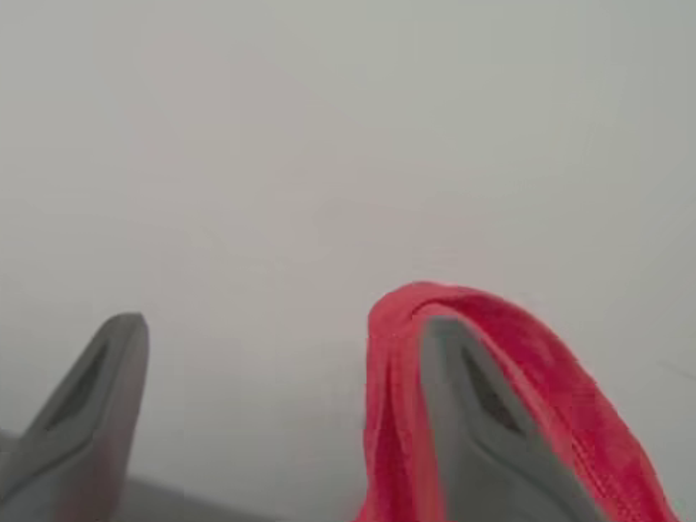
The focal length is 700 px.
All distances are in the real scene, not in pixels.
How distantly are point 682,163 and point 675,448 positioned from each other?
11.8cm

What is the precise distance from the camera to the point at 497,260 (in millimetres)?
243

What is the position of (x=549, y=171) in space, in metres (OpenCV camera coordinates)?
(0.062, -0.028, 0.227)

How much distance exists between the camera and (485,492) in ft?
0.276

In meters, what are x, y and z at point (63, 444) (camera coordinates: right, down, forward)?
(-0.034, 0.022, 0.082)

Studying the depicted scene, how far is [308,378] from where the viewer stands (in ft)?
1.046

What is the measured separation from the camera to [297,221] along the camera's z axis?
26.2 centimetres

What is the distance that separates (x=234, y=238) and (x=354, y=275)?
0.050m

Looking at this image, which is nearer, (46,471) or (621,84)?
(46,471)

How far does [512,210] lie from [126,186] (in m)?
0.157

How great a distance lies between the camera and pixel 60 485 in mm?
78

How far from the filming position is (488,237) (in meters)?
0.238

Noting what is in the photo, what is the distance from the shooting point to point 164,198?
0.284 m

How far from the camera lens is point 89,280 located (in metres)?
0.323

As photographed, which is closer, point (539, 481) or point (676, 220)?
point (539, 481)

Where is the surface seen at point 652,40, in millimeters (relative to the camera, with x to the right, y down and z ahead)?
(93, -67, 223)

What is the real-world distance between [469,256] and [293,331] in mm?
89

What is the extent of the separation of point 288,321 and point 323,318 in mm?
16

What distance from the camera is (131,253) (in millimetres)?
302

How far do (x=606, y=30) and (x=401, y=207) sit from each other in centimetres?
8.4
